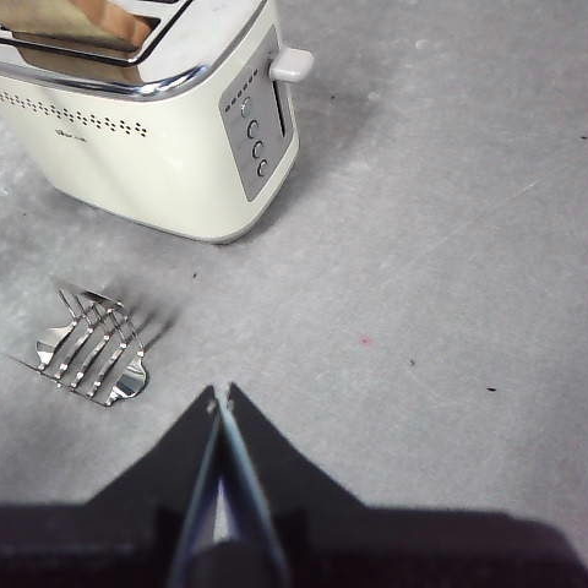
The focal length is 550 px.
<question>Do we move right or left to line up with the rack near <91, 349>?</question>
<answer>Left.</answer>
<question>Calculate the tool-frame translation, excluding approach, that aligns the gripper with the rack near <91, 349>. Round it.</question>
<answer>Left 4 in, down 6 in.</answer>
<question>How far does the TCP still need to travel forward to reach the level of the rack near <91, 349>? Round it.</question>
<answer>13 in.</answer>
